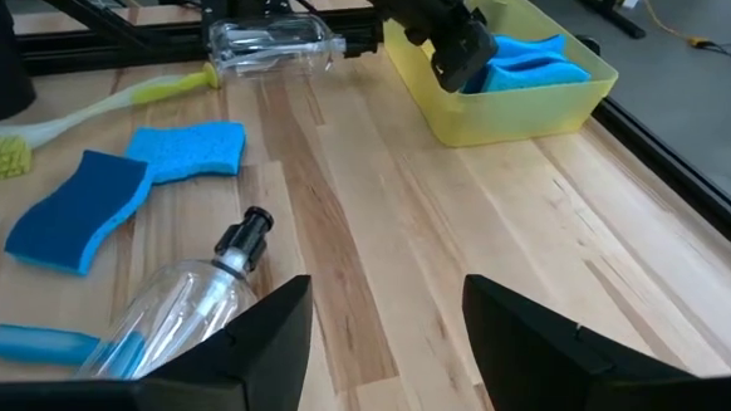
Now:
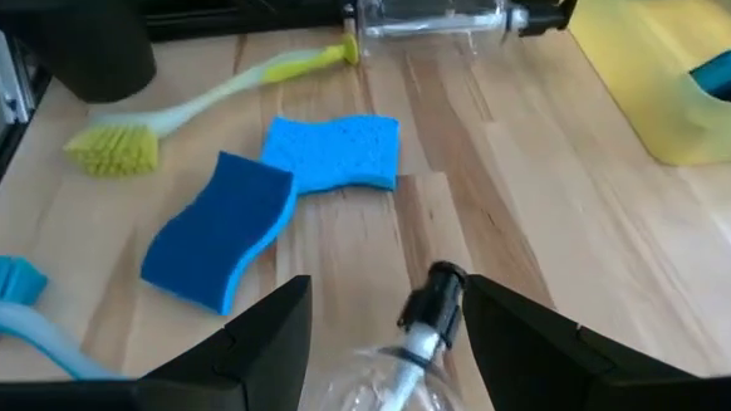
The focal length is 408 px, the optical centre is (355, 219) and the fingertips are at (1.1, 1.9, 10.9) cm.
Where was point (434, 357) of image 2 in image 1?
[242, 269]
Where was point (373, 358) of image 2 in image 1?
[192, 264]
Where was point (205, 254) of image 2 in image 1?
[66, 227]
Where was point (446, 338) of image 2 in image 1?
[250, 257]
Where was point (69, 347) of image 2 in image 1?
out of view
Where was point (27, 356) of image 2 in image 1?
out of view
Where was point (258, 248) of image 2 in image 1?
[115, 221]
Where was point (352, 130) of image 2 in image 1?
[204, 132]
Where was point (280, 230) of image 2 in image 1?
[137, 208]
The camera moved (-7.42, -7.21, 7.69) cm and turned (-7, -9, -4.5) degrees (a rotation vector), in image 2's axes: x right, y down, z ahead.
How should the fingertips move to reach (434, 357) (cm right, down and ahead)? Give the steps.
In image 1: (242, 269)
Lens distortion: small
Corrected for the turn = (242, 269) rotated by (7, 9, 4.5) degrees = (308, 212)
Disparity in y = 212 - 357 = -145 px
Pixels from centre = 212 - 219 = -7 px
Depth = (focal length * move down - pixels from centre * move ahead) / disparity = (408 * (-7.21) - (-7) * 7.69) / (-145) = (-2941.68 - (-53.83)) / (-145) = -2887.85 / (-145) = 19.9 cm
Right of the camera = (x - centre x) * depth / focal length = (434 - 355) * 19.9 / 408 = 3.9 cm
Down from the camera = (y - centre y) * depth / focal length = (357 - 219) * 19.9 / 408 = 6.7 cm
From the fingertips = (right, down, depth) - fingertips = (3.9, 6.7, 19.9) - (1.1, 1.9, 10.9) = (2.8, 4.8, 9.0) cm
If I closed now, would that point be between the fingertips? no
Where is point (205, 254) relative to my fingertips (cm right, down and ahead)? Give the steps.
In image 1: (66, 227)
Lens distortion: small
Corrected for the turn = (66, 227) rotated by (7, 9, 4.5) degrees = (154, 160)
Disparity in y = 160 - 254 = -94 px
Pixels from centre = 160 - 219 = -59 px
Depth = (focal length * move down - pixels from centre * move ahead) / disparity = (408 * (-7.21) - (-59) * 7.69) / (-94) = (-2941.68 - (-453.71)) / (-94) = -2487.97 / (-94) = 26.5 cm
Right of the camera = (x - centre x) * depth / focal length = (205 - 355) * 26.5 / 408 = -9.7 cm
Down from the camera = (y - centre y) * depth / focal length = (254 - 219) * 26.5 / 408 = 2.3 cm
From the fingertips = (right, down, depth) - fingertips = (-9.7, 2.3, 26.5) - (1.1, 1.9, 10.9) = (-10.8, 0.4, 15.6) cm
If I closed now, would that point be between the fingertips? no
